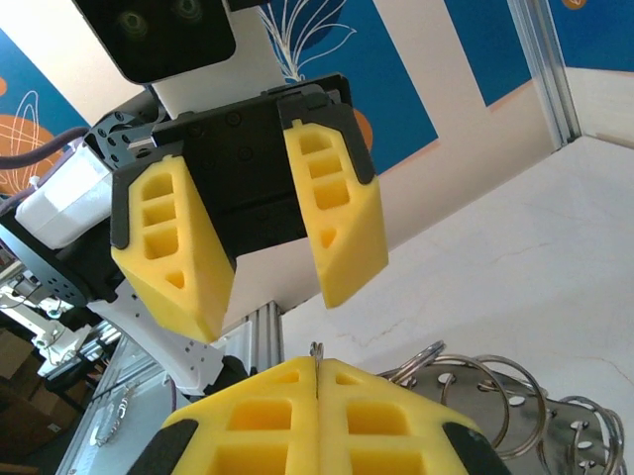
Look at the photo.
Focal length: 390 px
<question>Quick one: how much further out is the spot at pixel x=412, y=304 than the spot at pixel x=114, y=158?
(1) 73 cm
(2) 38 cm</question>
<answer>(2) 38 cm</answer>
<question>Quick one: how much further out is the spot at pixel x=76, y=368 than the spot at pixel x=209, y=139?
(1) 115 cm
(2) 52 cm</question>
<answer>(1) 115 cm</answer>
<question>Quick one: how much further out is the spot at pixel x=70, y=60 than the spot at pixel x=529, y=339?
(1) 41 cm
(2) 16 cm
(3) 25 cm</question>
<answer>(2) 16 cm</answer>
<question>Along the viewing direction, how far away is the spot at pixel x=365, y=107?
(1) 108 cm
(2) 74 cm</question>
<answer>(2) 74 cm</answer>
